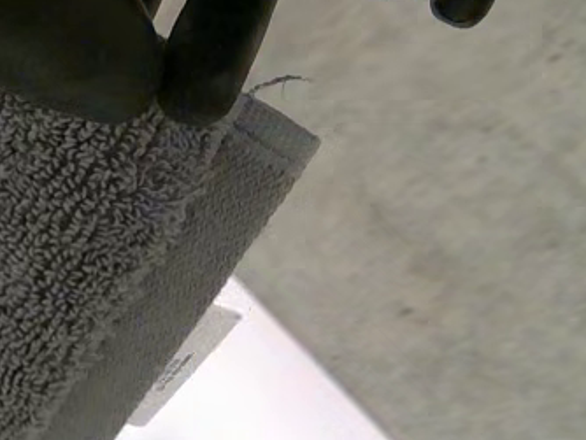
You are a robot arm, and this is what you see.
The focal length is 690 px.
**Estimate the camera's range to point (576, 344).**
about 0.673 m

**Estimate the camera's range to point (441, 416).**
about 0.715 m

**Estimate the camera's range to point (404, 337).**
about 0.714 m

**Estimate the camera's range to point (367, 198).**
about 0.706 m

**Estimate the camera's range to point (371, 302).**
about 0.718 m

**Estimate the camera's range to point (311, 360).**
about 0.733 m

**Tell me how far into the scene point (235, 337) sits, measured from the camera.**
about 0.665 m

